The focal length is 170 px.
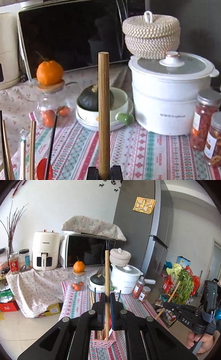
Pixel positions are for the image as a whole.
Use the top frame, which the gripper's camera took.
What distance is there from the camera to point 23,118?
758mm

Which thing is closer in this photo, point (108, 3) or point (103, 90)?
point (103, 90)

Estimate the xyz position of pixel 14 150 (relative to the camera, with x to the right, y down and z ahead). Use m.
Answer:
(-0.408, 0.248, 0.759)

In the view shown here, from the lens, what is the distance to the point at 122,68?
0.823 meters

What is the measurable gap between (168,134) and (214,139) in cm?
14.8

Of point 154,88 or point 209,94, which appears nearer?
point 209,94

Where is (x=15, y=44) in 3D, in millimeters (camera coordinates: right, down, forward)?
(-371, -191, 724)

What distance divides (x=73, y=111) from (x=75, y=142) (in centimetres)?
14.7

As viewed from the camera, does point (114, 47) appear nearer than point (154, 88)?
No

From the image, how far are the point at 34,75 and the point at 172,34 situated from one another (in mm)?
471

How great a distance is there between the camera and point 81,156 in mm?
487

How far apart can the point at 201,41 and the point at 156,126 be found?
420 mm

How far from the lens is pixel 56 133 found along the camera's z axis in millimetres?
577

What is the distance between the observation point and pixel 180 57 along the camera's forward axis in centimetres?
56.6

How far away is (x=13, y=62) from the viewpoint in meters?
0.723

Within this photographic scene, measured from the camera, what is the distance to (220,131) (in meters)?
0.374

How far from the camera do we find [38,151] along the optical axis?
1.664 feet
